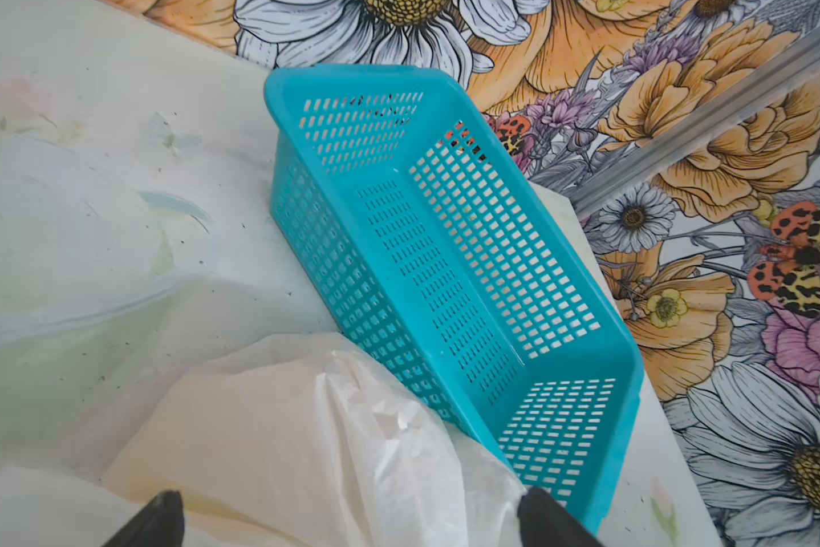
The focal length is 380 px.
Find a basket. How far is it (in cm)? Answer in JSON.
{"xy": [453, 280], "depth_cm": 44.0}
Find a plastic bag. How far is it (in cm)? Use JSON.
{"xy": [353, 531], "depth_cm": 14.7}
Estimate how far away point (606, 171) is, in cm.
73.3
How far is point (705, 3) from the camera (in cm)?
47.3
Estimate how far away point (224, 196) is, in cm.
32.7
